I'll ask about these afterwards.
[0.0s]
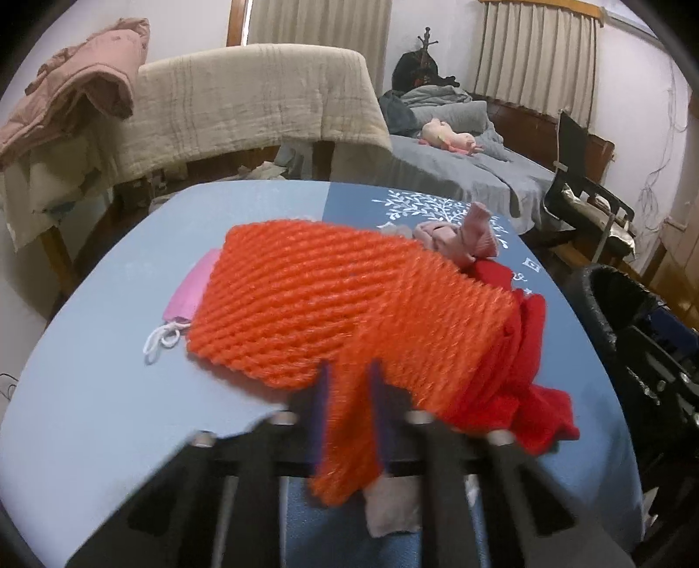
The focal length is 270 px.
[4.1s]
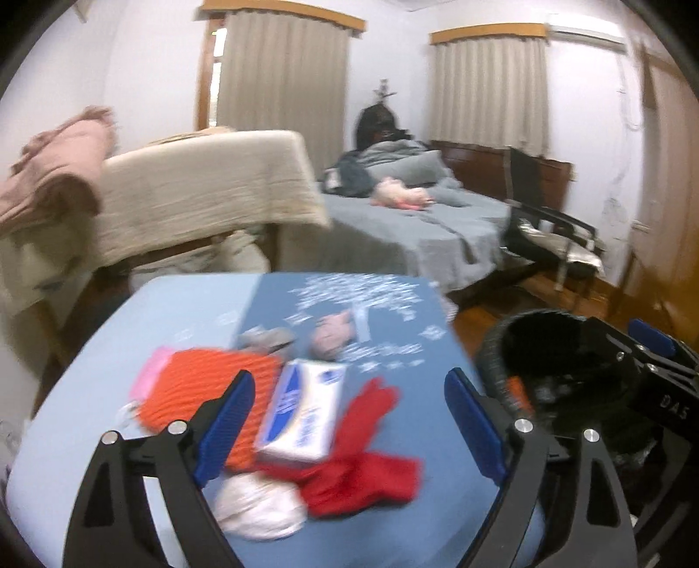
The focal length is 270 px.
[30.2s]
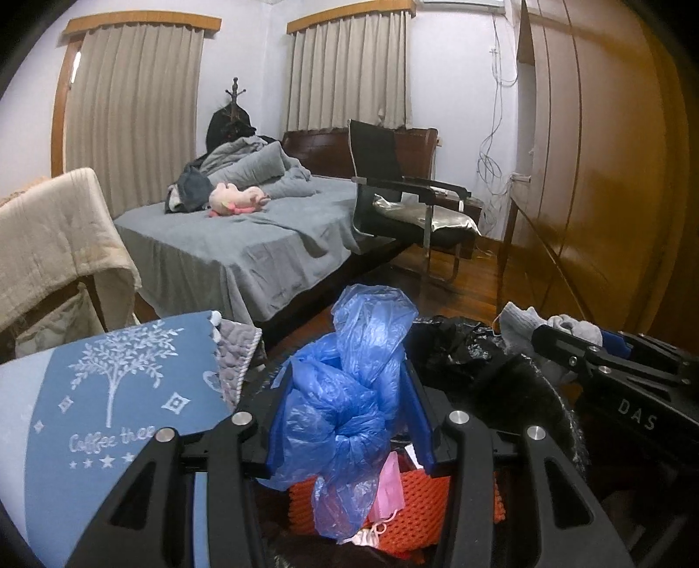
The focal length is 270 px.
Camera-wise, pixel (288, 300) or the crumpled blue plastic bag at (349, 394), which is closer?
the crumpled blue plastic bag at (349, 394)
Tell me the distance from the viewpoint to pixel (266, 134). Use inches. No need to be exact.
~109 inches
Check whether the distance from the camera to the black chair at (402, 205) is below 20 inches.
no
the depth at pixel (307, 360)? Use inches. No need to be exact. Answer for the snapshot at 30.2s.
~4 inches
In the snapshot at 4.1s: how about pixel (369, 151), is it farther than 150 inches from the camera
no
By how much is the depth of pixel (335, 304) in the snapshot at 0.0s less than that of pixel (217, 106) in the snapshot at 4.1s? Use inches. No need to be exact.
65 inches
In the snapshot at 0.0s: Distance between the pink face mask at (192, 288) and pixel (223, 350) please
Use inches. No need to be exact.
~3 inches
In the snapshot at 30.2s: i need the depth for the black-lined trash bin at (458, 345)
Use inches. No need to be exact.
~12 inches
